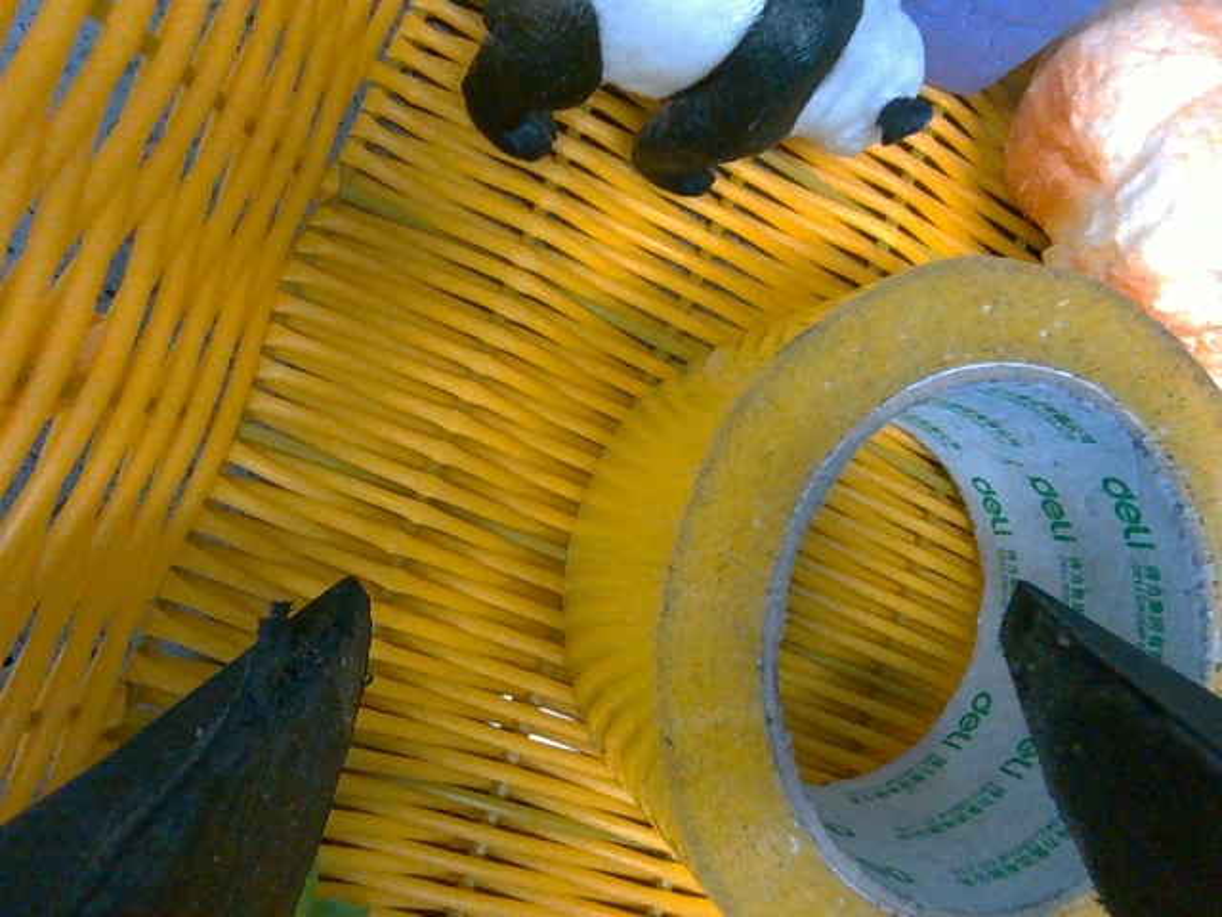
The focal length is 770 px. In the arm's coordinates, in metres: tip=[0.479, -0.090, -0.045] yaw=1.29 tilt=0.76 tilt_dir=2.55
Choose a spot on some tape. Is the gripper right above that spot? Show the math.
Tape: at (1072, 421)
Spot straight below the gripper: (686, 609)
Gap right in the image ≈ 0.063 m
Gap up in the image ≈ 0.031 m
Image right, in the arm's axes = (cos(yaw), sin(yaw)) = (cos(1.29), sin(1.29)) = (0.277, 0.961)
Image up, in the arm's axes = (-sin(yaw), cos(yaw)) = (-0.961, 0.277)
Move = gap right * image right + gap up * image up = 0.063 * (0.277, 0.961) + 0.031 * (-0.961, 0.277) = (-0.012, 0.069) m
Goal = tip + move = (0.479, -0.090) + (-0.012, 0.069) = (0.467, -0.021) m
Length of the move = sqrt((-0.012)^2 + 0.069^2) = 0.070 m
Lined up (within 0.02 m)? 0.070 >= 0.02, so no
